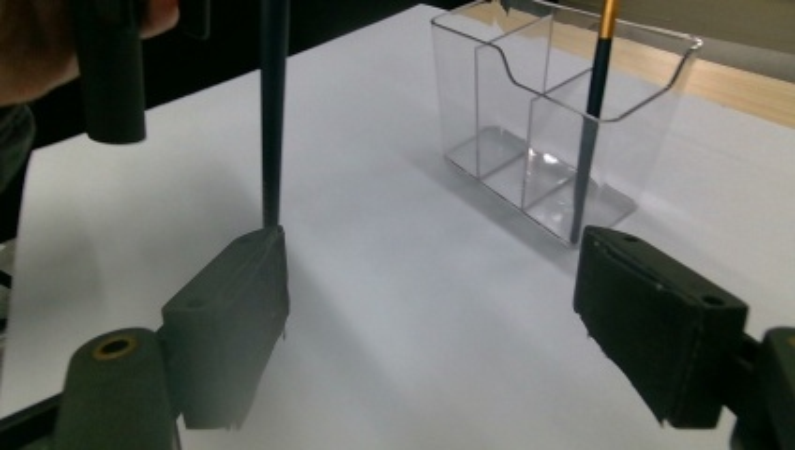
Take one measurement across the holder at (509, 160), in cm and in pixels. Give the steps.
Real size ≈ 13.0 cm
Edges: (440, 96), (659, 147)
Size in pixels = √((659 − 440)² + (147 − 96)²) = 225 px
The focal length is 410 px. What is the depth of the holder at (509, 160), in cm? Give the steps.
Distance = focal length × real size ÷ size in pixels = 410 × 13.0 ÷ 225 = 23.7 cm
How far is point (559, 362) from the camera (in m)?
0.19
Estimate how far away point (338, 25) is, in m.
0.56
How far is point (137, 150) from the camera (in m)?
0.39
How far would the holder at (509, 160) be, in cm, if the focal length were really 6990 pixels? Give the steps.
Distance = focal length × real size ÷ size in pixels = 6990 × 13.0 ÷ 225 = 403.9 cm
